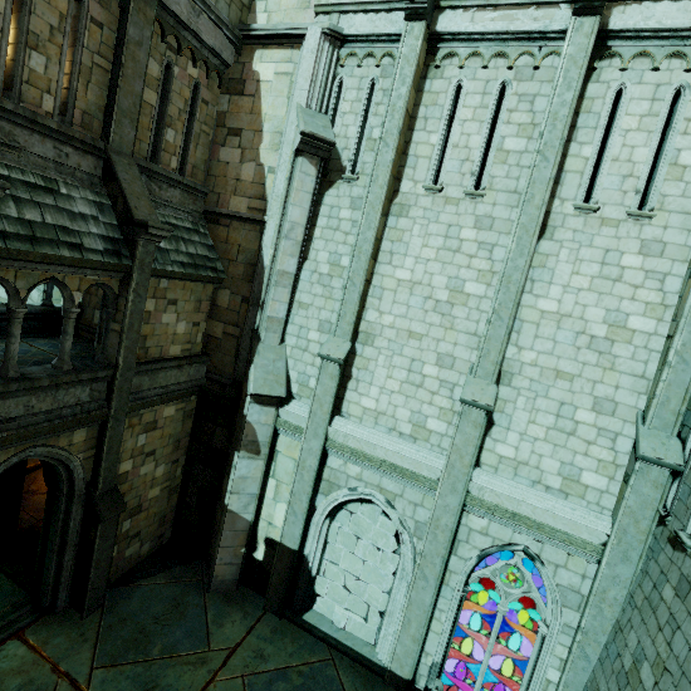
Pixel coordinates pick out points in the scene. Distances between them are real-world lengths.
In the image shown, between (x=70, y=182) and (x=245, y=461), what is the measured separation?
748 centimetres

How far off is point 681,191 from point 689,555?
6.47 meters

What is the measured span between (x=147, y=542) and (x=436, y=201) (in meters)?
12.0

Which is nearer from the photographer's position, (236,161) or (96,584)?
(96,584)

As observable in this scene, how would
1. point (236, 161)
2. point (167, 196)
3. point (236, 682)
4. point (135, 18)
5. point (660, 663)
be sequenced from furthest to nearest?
point (236, 161)
point (167, 196)
point (236, 682)
point (135, 18)
point (660, 663)

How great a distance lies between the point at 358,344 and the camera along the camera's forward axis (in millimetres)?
10155

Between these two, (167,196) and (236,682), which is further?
(167,196)

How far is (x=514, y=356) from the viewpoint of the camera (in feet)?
29.5

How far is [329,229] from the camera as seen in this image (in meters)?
10.4

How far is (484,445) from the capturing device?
919 centimetres

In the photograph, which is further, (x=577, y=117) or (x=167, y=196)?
(x=167, y=196)

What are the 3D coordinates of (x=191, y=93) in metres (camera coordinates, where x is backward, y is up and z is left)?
(-9.95, 6.56, 4.01)

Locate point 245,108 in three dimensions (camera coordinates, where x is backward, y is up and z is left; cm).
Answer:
(-1089, 669, 283)

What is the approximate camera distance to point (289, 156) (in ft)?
33.4

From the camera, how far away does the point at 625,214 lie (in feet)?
27.2

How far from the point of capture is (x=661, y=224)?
8099 millimetres

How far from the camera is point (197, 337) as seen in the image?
11.1 m

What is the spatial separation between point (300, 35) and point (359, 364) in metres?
8.63

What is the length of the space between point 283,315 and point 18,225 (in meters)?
5.79

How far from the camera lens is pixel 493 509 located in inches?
350

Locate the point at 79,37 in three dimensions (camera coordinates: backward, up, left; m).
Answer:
(-7.25, 5.97, 5.15)

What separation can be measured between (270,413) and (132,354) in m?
3.63

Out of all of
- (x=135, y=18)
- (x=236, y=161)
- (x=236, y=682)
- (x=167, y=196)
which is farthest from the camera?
(x=236, y=161)
